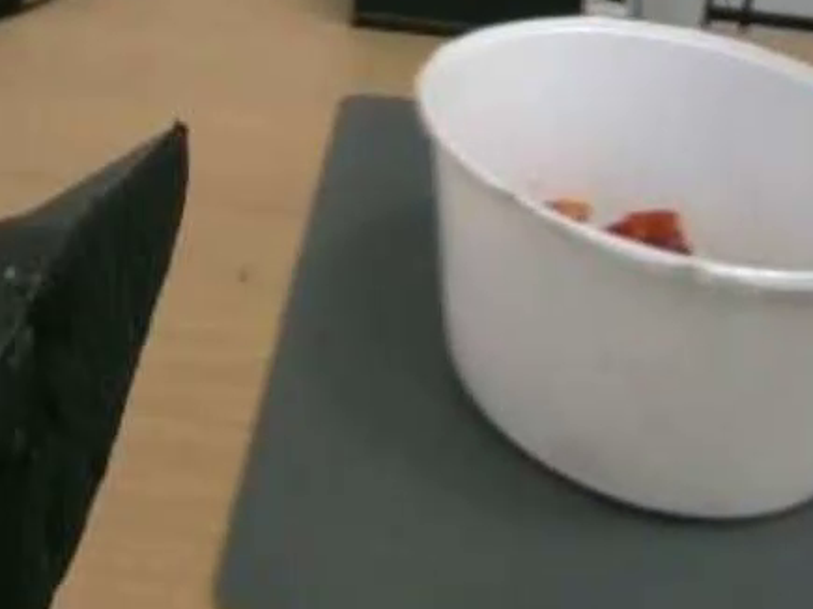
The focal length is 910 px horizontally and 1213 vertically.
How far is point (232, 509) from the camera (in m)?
0.33
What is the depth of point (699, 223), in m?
0.48
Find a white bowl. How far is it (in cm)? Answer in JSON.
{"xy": [703, 383], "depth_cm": 31.6}
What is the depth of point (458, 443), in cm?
37.4
